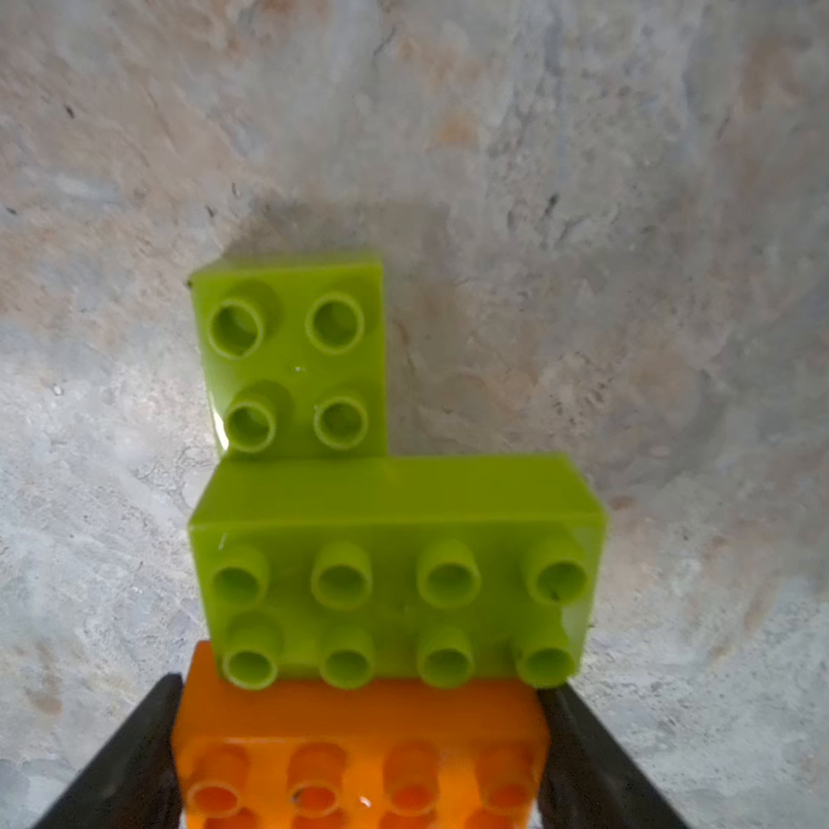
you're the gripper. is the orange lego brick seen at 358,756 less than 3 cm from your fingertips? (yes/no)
yes
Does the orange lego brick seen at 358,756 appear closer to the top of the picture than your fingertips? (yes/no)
no
